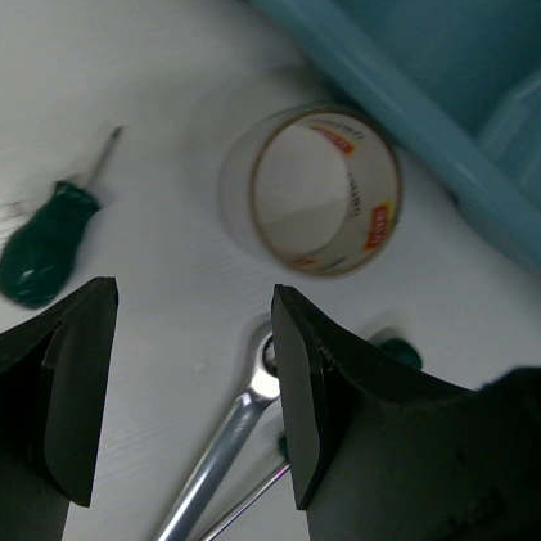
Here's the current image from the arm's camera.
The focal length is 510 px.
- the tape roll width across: 0.09 meters
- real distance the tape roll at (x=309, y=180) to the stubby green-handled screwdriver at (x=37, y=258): 0.15 meters
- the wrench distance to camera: 0.28 meters
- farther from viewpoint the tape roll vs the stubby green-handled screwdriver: the tape roll
